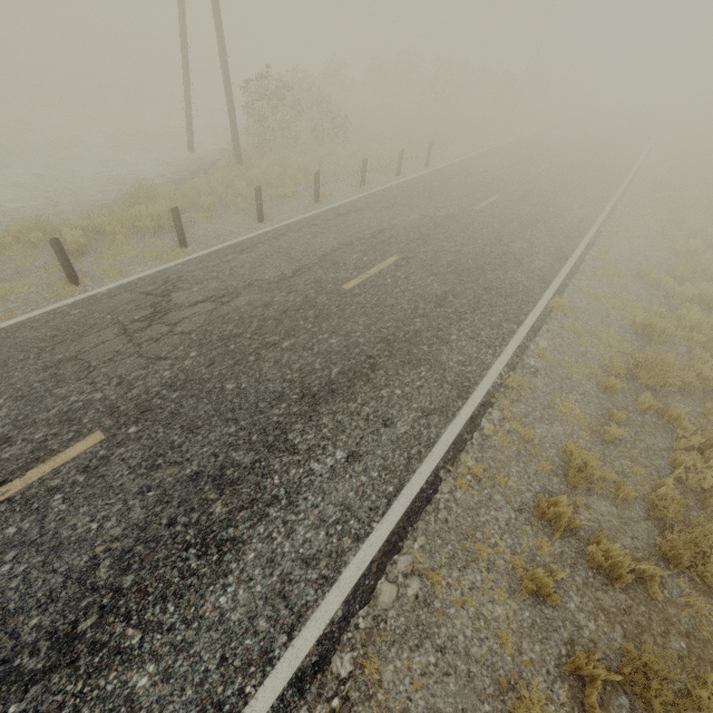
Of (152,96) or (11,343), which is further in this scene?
(152,96)

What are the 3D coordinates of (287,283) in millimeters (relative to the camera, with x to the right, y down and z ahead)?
(-1528, -1628, 7953)

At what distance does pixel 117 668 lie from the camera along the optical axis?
10.4 ft

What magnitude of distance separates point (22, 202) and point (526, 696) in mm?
16196

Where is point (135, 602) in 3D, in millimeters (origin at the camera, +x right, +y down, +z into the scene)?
(-2188, 2431, 3527)

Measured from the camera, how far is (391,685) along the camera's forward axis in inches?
135

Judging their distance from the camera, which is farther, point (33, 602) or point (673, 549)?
point (673, 549)

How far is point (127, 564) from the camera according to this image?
374 centimetres

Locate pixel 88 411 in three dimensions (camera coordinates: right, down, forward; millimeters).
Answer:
(-3784, 779, 5035)

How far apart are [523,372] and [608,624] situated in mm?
3968

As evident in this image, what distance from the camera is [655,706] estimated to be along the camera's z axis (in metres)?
3.21

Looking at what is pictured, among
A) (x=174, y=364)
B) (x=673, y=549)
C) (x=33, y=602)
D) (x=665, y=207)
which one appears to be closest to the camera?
(x=33, y=602)

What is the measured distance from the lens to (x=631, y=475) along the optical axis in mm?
5422

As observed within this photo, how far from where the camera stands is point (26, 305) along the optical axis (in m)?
7.00

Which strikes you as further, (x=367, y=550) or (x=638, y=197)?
(x=638, y=197)

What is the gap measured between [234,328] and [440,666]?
5.70m

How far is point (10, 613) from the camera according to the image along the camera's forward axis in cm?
335

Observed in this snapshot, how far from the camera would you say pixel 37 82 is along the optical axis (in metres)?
27.2

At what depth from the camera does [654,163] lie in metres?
22.6

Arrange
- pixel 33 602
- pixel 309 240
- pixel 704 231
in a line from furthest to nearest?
pixel 704 231 > pixel 309 240 > pixel 33 602
